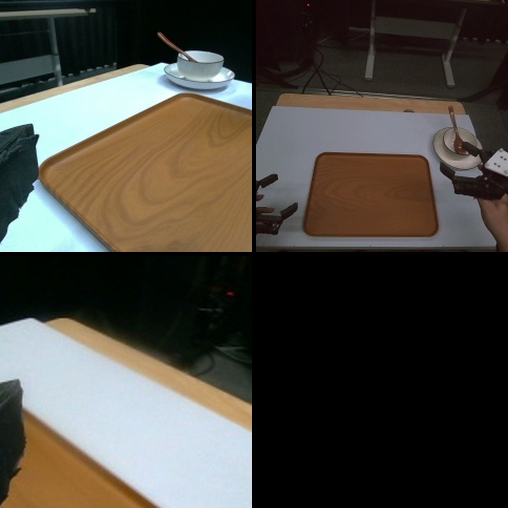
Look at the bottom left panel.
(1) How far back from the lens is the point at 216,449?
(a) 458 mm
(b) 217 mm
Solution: (a) 458 mm
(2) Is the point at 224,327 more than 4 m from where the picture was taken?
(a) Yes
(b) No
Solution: (b) No
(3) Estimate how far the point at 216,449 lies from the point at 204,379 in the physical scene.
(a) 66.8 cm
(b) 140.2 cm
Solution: (b) 140.2 cm
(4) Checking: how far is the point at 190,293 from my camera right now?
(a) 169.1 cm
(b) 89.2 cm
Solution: (a) 169.1 cm
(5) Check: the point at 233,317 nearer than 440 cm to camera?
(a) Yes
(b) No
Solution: (a) Yes
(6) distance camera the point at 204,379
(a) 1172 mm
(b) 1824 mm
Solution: (b) 1824 mm
